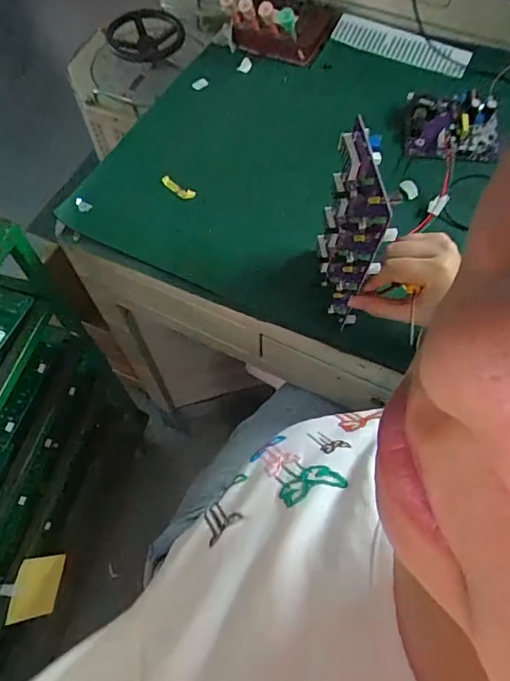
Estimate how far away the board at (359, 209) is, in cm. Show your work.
Opposite edges: (368, 131), (327, 312)
True size ≈ 17.8 cm
Apparent size = √((368 - 327)² + (312 - 131)²) = 186 px
Focal length ≈ 490 px
Distance from the camera = focal length · true size / apparent size = 490 · 17.8 / 186 = 46.9 cm
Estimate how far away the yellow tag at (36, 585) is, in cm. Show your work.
Opposite edges: (64, 554), (4, 624)
True size ≈ 15.6 cm
Apparent size = √((64 - 4)² + (624 - 554)²) = 92 px
Distance from the camera = focal length · true size / apparent size = 490 · 15.6 / 92 = 83.1 cm
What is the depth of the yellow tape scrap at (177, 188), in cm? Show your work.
Opposite edges: (160, 179), (194, 198)
True size ≈ 5.0 cm
Apparent size = √((194 - 160)² + (198 - 179)²) = 39 px
Distance from the camera = focal length · true size / apparent size = 490 · 5.0 / 39 = 62.8 cm
